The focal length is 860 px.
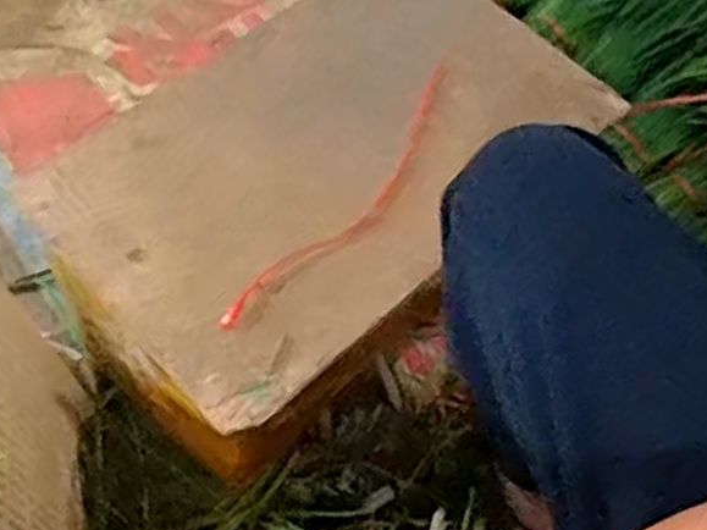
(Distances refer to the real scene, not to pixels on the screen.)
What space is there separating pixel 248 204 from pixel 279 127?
85 millimetres

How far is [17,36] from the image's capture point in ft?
3.842

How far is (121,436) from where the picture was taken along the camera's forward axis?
88.8cm

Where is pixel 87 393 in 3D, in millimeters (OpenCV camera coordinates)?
(-284, 137, 895)

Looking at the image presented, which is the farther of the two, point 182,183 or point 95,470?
point 95,470

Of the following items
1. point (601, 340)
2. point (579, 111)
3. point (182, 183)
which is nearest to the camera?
point (601, 340)

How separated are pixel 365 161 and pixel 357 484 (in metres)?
0.343

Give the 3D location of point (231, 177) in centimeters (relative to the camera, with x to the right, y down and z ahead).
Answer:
(-10.4, -7.4, 72.5)

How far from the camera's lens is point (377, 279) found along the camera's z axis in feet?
2.202

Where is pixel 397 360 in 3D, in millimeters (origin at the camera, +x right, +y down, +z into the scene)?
(49, 109, 969)

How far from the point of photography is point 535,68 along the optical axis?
78.9cm

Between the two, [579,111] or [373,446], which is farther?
[373,446]

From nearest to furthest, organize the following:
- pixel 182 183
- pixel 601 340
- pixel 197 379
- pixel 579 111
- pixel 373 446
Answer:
pixel 601 340 → pixel 197 379 → pixel 182 183 → pixel 579 111 → pixel 373 446

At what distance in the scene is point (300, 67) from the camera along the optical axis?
0.797 m

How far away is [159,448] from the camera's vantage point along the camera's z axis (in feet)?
2.915

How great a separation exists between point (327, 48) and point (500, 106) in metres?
0.172

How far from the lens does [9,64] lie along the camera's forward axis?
1.144m

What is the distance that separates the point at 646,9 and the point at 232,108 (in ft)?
1.782

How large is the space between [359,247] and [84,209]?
22.6 centimetres

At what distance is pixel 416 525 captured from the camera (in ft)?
2.760

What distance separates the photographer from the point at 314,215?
28.14 inches

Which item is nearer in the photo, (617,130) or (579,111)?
(579,111)

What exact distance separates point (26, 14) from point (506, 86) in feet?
2.453
